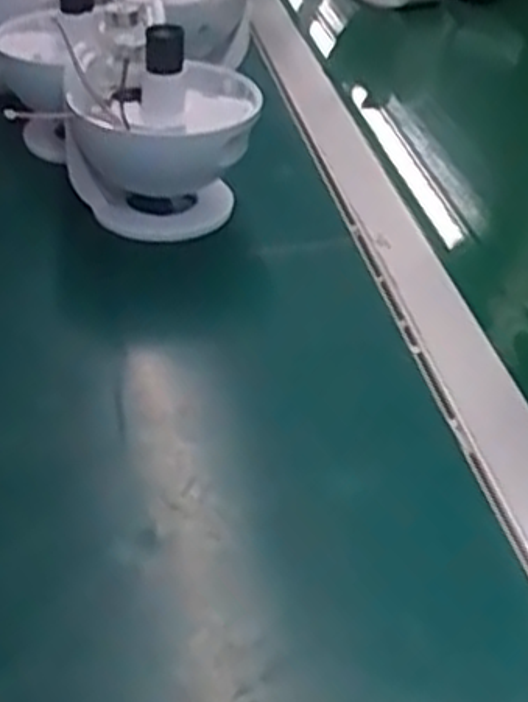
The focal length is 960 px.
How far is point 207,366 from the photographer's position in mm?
516

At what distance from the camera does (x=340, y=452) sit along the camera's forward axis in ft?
1.551

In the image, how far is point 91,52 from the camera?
2.001 feet

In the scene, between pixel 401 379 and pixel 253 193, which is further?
pixel 253 193

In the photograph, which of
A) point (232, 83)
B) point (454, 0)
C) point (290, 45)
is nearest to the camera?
point (232, 83)

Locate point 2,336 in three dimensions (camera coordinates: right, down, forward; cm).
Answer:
(-13.8, -0.8, 49.9)

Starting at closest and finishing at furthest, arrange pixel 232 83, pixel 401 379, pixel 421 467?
pixel 421 467, pixel 401 379, pixel 232 83

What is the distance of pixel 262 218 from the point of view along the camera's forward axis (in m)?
0.645

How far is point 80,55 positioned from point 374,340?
253 mm

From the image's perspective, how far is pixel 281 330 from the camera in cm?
54.7

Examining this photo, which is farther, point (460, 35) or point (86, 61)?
point (460, 35)

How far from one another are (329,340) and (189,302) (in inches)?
3.37

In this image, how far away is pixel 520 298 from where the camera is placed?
159.4 cm

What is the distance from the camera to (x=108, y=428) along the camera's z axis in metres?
0.463

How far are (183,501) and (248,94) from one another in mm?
304

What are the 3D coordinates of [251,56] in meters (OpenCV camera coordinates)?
(-0.013, -0.250, 0.857)

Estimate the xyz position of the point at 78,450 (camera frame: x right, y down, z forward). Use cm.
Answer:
(-8.8, 4.7, 44.7)

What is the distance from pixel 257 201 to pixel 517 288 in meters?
1.016

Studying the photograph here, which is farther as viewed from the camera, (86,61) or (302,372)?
(86,61)

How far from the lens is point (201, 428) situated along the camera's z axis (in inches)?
18.74

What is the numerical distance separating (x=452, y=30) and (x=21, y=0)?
19.52 inches

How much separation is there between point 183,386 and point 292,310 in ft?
0.312

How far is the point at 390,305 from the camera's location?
563 millimetres
